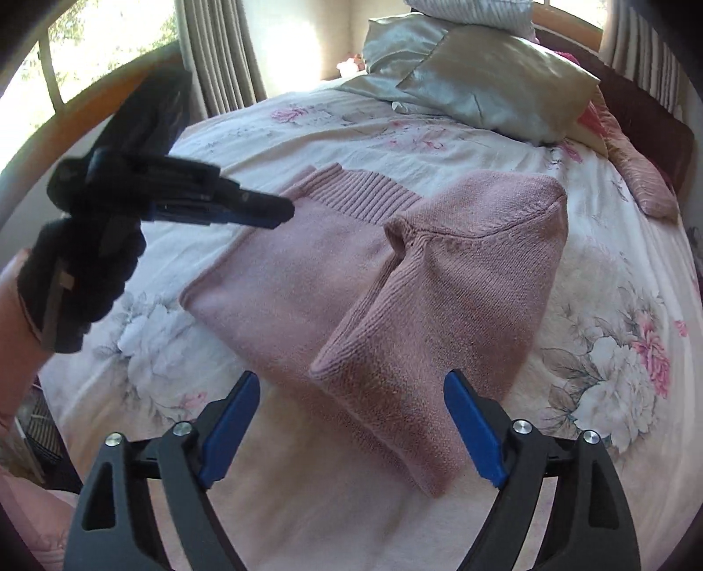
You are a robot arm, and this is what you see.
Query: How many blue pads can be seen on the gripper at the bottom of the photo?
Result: There are two blue pads.
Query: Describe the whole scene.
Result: A pink knitted garment is spread on a bed whose pale cover is printed with flowers, and shiny pillows are piled at the far end. Daylight comes in through windows with grey curtains. Black gripper jaws with blue pads reach in from the bottom, and a gloved hand with another black device is on the left.
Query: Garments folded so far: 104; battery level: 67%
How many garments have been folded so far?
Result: 104 garments
Query: How far does the camera sit from the folded-over sleeve seen at (440, 308)?
Result: 159 millimeters.
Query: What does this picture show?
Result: A pink knitted garment lies partly folded on a bed with a floral cover, with gripper jaws in the foreground.
